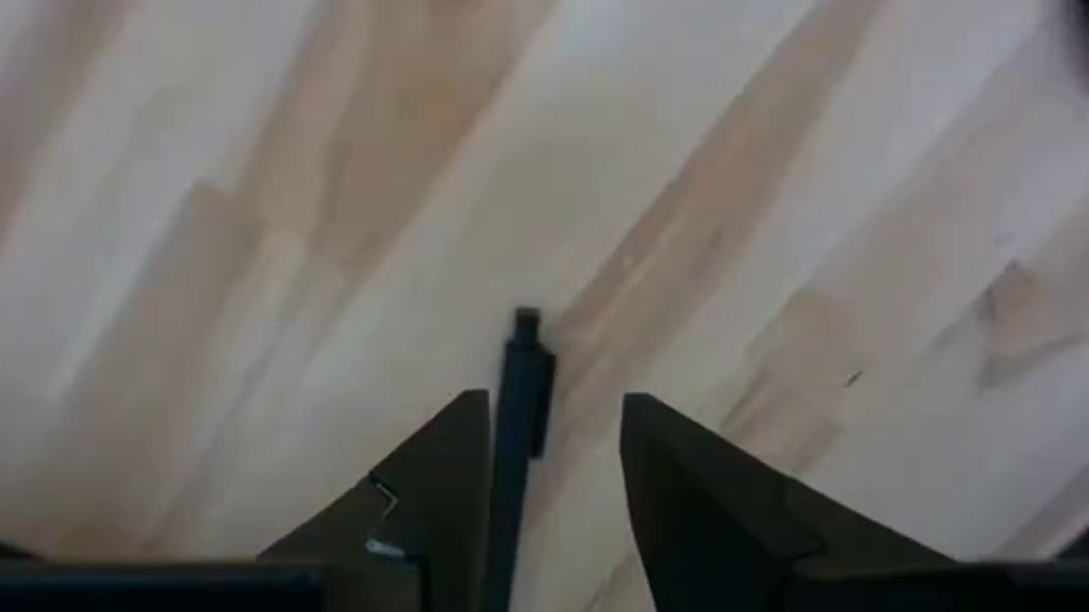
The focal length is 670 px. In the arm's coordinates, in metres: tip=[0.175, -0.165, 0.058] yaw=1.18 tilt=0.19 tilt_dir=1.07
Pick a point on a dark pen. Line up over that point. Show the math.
Dark pen: at (515, 440)
Going straight down, the gripper lands at: (523, 356)
Gap right in the picture ≈ -0.002 m
Gap up in the picture ≈ -0.018 m
Picture right, in the arm's axes = (cos(yaw), sin(yaw)) = (cos(1.18), sin(1.18)) = (0.381, 0.925)
Picture up, in the arm's axes = (-sin(yaw), cos(yaw)) = (-0.925, 0.381)
Move = gap right × picture right + gap up × picture up = -0.002 × (0.381, 0.925) + (-0.018) × (-0.925, 0.381) = (0.016, -0.009) m
New position = tip + move = (0.175, -0.165) + (0.016, -0.009) = (0.191, -0.174) m
Distance to move = √(0.016² + (-0.009)²) = 0.018 m
Lined up before moving (within 0.02 m)? 0.018 < 0.02, so yes
